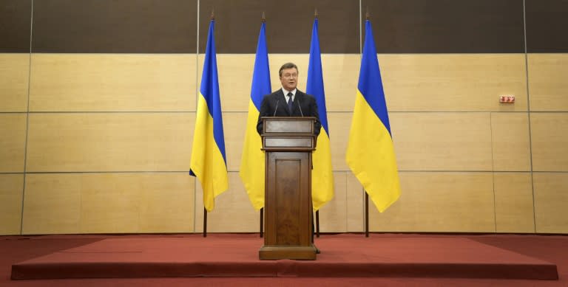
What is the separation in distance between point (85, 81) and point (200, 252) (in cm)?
307

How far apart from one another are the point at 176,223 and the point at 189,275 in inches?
95.5

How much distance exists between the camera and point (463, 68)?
531 centimetres

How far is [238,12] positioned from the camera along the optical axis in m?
5.41

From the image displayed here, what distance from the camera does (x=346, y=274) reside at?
281 cm

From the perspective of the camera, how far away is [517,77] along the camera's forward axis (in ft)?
17.3

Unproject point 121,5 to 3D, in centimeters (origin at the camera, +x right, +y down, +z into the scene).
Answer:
(-193, -165, 544)

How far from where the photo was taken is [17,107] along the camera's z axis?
531cm

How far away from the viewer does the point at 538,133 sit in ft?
17.2

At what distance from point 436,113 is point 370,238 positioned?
173 cm

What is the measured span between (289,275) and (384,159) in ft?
7.06

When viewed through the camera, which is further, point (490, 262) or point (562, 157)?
point (562, 157)

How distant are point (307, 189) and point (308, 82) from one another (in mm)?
2069

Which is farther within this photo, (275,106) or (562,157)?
(562,157)

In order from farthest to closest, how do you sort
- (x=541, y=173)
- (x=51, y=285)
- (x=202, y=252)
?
(x=541, y=173) > (x=202, y=252) > (x=51, y=285)

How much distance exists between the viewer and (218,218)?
205 inches

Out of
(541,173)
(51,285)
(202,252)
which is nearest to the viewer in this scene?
(51,285)

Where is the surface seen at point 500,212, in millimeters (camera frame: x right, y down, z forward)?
(2439, 775, 5148)

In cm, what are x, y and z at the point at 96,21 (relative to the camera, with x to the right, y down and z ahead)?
(-222, -144, 541)

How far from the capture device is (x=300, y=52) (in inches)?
211

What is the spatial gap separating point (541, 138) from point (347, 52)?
2432 mm

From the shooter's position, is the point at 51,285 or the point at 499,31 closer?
the point at 51,285

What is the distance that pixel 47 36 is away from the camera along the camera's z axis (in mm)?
5391
